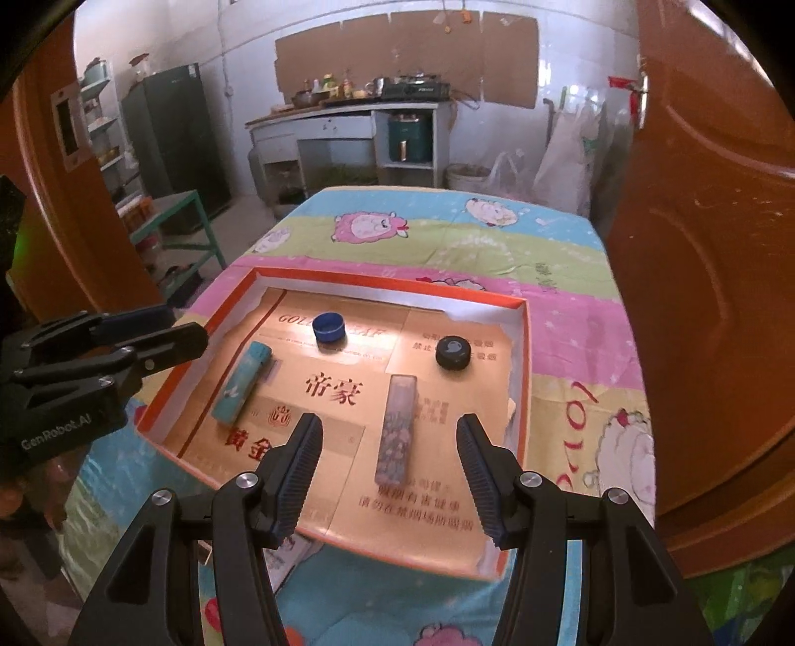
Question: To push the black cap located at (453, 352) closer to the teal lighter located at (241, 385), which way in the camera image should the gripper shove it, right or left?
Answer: left

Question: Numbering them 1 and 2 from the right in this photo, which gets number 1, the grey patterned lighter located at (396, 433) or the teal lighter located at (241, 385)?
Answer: the grey patterned lighter

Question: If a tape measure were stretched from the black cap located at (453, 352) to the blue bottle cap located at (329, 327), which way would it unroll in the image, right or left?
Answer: left

